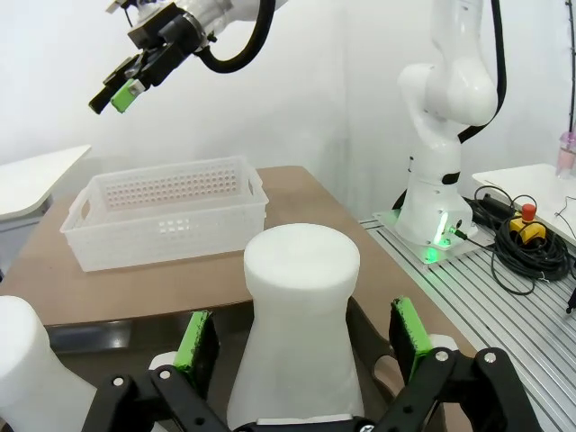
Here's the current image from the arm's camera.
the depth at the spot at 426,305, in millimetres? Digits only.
352

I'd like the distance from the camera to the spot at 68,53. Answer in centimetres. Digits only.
95.8

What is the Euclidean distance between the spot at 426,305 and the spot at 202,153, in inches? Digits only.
45.7

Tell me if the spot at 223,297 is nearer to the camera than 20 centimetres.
no

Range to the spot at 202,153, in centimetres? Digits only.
131.7

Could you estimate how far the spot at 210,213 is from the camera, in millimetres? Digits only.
407

